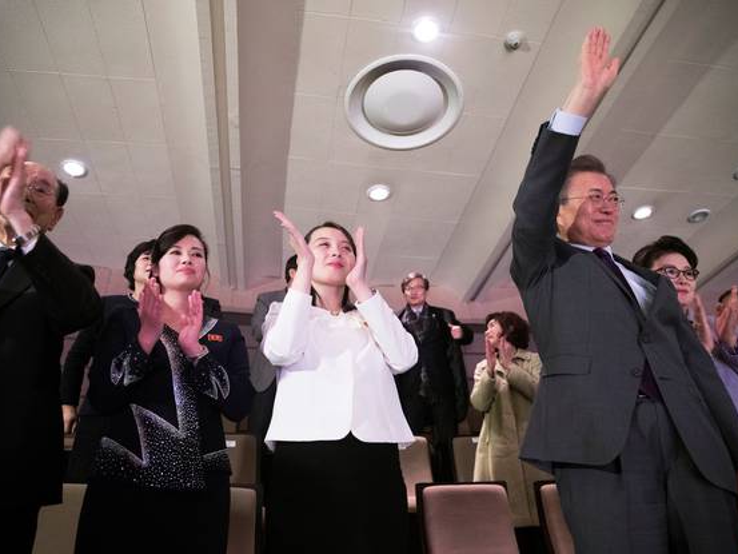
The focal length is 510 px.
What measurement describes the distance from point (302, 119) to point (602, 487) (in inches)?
127

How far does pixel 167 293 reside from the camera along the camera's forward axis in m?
1.46

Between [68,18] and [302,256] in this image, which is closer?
[302,256]

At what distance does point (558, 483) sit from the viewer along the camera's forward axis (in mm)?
1090

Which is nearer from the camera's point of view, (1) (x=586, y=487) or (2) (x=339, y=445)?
(1) (x=586, y=487)

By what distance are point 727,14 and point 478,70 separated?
4.65 feet

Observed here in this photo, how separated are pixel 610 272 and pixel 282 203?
353 centimetres

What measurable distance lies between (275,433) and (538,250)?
775mm

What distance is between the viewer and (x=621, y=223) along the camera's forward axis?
4.91m

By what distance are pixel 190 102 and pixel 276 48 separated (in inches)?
30.0

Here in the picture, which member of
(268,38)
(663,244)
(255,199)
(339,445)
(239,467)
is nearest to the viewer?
(339,445)

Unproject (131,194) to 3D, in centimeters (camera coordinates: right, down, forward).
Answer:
(-201, -70, 430)

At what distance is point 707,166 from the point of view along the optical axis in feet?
13.9

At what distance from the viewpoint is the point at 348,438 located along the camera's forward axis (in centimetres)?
126

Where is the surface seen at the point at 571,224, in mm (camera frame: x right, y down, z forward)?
(538, -138, 1382)

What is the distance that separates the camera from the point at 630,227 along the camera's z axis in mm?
4923

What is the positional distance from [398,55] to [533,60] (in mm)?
861

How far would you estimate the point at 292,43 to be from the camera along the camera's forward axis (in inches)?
124

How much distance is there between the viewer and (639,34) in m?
2.98

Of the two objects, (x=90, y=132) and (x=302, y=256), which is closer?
(x=302, y=256)

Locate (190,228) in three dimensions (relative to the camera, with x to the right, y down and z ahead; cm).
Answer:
(-55, -15, 157)

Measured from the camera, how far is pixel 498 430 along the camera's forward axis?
2.84 meters

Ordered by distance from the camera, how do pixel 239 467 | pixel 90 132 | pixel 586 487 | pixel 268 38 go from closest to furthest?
pixel 586 487 < pixel 239 467 < pixel 268 38 < pixel 90 132
